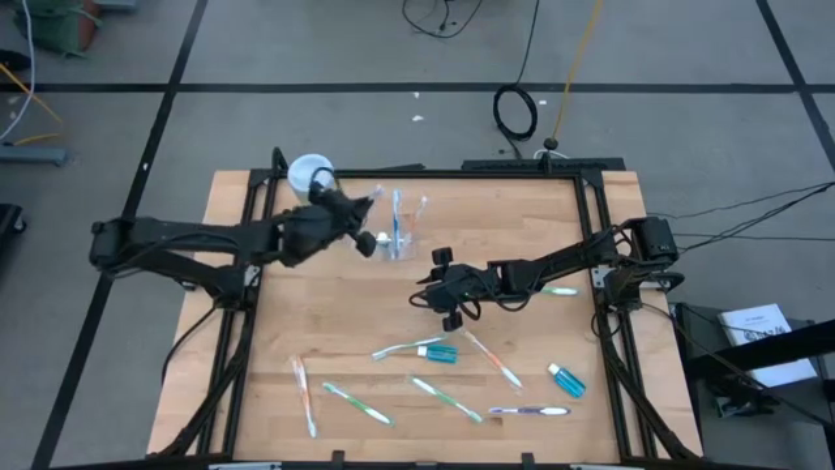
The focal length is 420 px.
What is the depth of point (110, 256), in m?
0.688
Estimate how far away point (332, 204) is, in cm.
75.5
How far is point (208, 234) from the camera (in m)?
0.707
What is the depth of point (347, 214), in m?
0.770
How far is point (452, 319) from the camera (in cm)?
89.0
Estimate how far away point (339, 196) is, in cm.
76.0
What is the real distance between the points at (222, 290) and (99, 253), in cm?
24.7
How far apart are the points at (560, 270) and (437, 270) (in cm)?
26.2
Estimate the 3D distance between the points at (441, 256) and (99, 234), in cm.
61.6
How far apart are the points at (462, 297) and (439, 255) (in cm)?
10.0
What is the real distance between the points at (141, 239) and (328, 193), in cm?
30.6
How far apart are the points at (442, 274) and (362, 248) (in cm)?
20.2
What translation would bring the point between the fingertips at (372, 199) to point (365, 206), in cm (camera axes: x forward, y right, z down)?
-2.6, -1.0, 1.8
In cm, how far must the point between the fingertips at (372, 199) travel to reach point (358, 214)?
7.6
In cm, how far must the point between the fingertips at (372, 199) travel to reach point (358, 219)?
7.9
